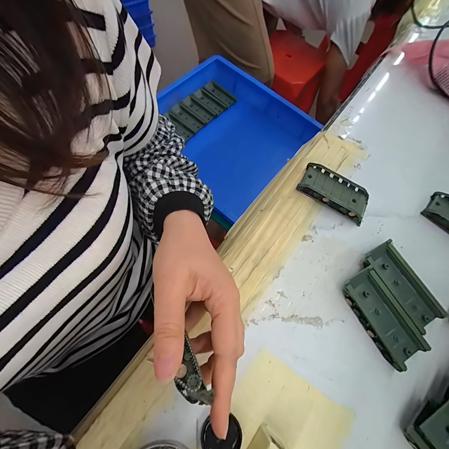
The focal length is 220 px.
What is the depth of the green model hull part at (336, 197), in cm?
29.5
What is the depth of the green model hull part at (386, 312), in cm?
24.5
